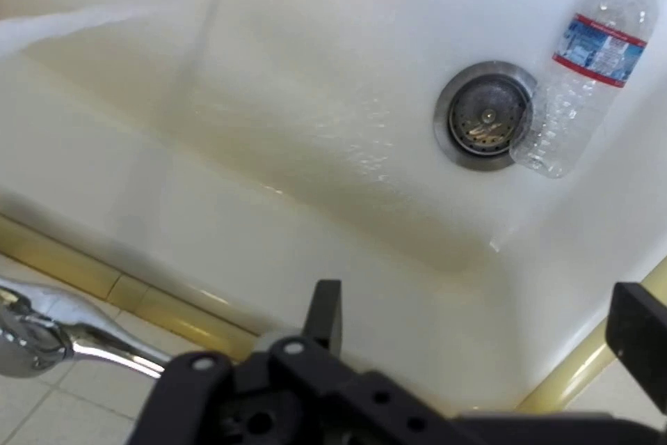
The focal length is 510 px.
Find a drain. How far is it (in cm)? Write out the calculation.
Pixel: (482, 108)
Opposite edges: (459, 164), (509, 63)
Span in pixels = √((509 - 459)² + (164 - 63)²) = 113 px
True span ≈ 10.9 cm
Distance = focal length · true span / span in pixels = 510 · 10.9 / 113 = 49.2 cm
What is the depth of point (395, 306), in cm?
54.3
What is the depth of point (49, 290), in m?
0.278
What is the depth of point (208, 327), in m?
0.444
